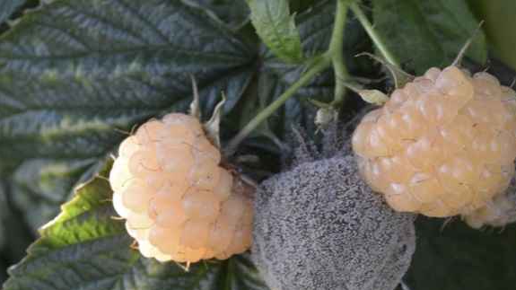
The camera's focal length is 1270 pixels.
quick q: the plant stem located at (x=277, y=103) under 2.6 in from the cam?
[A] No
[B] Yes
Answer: A
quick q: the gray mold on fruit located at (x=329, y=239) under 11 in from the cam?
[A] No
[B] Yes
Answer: B
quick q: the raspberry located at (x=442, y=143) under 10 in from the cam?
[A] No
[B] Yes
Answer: B
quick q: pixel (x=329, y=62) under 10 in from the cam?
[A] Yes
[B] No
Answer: A
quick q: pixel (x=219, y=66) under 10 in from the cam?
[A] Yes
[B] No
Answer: A
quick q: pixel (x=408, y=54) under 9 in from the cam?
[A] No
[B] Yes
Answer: B
